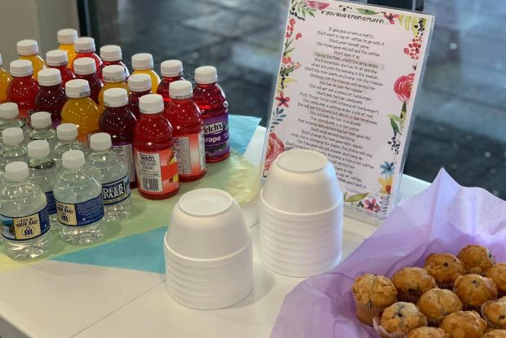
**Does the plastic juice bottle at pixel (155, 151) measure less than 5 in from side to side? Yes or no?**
Yes.

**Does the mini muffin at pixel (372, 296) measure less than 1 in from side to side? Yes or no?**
No.

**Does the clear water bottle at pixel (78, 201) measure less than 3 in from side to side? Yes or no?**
Yes.

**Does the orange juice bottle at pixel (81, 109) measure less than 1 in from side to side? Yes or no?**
No.

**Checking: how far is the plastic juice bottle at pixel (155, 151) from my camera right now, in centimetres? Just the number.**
143.6

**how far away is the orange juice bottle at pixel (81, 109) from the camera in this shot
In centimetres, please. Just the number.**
150.9

